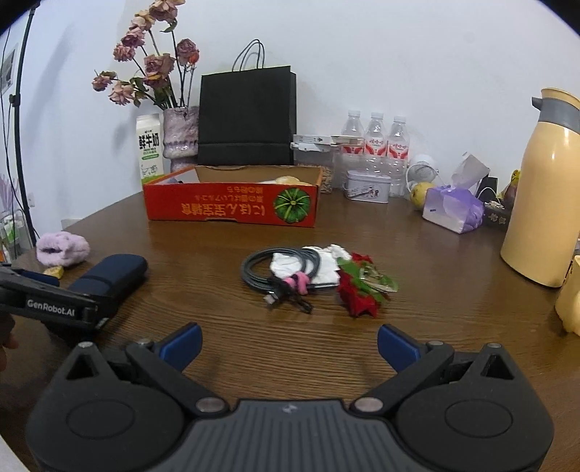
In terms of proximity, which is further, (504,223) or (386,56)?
(386,56)

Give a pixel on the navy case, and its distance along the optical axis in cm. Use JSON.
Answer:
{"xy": [108, 275], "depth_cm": 23.5}

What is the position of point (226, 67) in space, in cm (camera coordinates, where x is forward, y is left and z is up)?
(62.8, 19.2, 57.3)

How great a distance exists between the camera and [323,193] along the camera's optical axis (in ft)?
2.138

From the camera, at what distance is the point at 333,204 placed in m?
0.569

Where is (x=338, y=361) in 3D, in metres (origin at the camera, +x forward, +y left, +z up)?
(0.193, -0.036, -0.076)

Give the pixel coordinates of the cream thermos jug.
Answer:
(540, 196)

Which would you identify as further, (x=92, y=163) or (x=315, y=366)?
(x=92, y=163)

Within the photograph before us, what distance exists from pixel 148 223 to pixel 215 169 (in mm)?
250

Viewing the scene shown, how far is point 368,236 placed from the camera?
41.7 cm

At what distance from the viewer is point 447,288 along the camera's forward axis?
0.927 feet

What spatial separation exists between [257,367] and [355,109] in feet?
2.278

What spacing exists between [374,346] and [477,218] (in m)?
0.442

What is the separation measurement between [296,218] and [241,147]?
1.066ft

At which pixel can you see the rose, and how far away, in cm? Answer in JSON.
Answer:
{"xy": [358, 290], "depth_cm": 23.1}

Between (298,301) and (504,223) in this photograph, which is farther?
(504,223)

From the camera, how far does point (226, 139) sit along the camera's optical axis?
2.065ft

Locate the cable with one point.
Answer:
(279, 271)

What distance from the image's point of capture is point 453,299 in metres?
0.263

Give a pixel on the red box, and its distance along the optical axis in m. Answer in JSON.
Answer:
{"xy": [232, 202], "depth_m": 0.431}

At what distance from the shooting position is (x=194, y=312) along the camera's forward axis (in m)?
0.238

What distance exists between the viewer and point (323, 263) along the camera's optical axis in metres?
0.295
